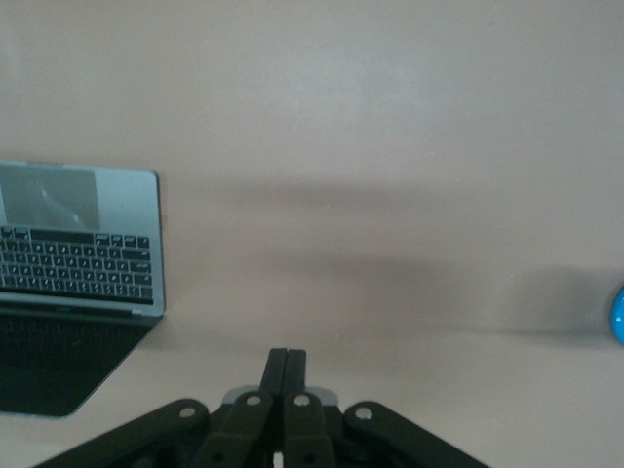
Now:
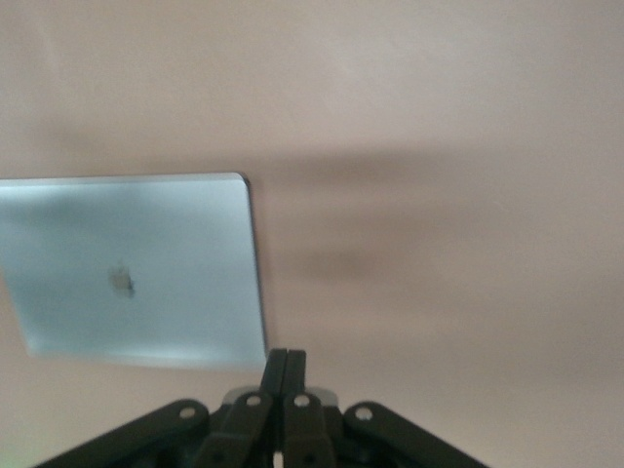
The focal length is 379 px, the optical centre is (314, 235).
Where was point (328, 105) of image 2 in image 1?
[217, 132]
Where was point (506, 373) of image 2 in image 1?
[338, 332]
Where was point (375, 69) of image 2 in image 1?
[249, 111]
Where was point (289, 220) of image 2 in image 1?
[187, 209]
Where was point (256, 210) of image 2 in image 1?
[164, 199]
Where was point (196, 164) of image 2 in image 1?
[122, 162]
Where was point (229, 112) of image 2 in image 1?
[148, 128]
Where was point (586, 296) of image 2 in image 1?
[387, 277]
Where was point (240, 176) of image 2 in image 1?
[153, 174]
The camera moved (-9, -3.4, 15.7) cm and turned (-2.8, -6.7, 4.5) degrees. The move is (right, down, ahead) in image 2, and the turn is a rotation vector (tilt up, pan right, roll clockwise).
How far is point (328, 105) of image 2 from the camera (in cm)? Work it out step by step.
In image 1: (217, 132)
Lens distortion: small
With the camera's turn undone = (217, 132) rotated by (2.8, 6.7, -4.5) degrees = (254, 121)
Shift in x = 254 - 328 = -74 px
Pixels from centre = 254 - 314 = -60 px
Depth = (focal length * move right - pixels from centre * move ahead) / shift = (379 * (-9) - (-60) * 15.7) / (-74) = (-3411 - (-942)) / (-74) = -2469 / (-74) = 33.4 cm
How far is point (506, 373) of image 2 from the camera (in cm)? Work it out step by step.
In image 1: (338, 332)
Lens distortion: small
With the camera's turn undone = (338, 332) rotated by (2.8, 6.7, -4.5) degrees = (389, 310)
Shift in x = 389 - 506 = -117 px
Pixels from centre = 389 - 314 = 75 px
Depth = (focal length * move right - pixels from centre * move ahead) / shift = (379 * (-9) - 75 * 15.7) / (-117) = (-3411 - 1177.5) / (-117) = -4588.5 / (-117) = 39.2 cm
